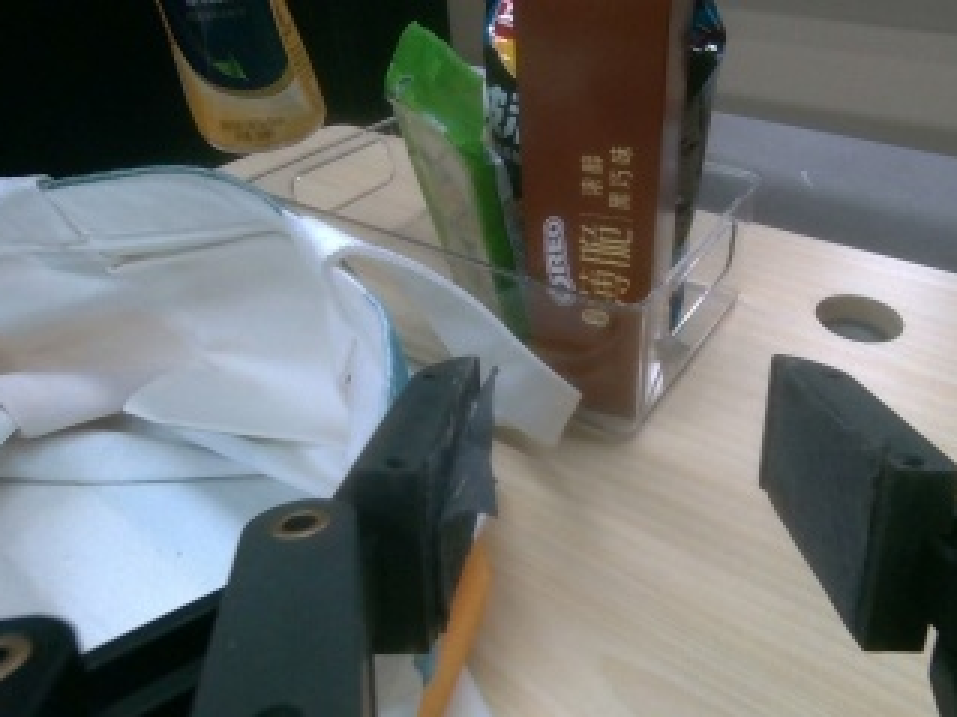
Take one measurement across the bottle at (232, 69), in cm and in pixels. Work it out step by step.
Physical size ~ 5.7 cm
Opposite edges: (180, 85), (304, 49)
Size in the image = sqrt((304 - 180)**2 + (85 - 49)**2) = 129 px
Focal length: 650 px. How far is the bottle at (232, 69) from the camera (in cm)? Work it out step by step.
Distance = focal length * physical size / size in the image = 650 * 5.7 / 129 = 28.7 cm
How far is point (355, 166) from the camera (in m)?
0.576
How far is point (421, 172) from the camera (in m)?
0.311
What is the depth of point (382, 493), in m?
0.071
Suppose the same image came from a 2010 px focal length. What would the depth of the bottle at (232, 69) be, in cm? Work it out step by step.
Distance = focal length * physical size / size in the image = 2010 * 5.7 / 129 = 88.8 cm
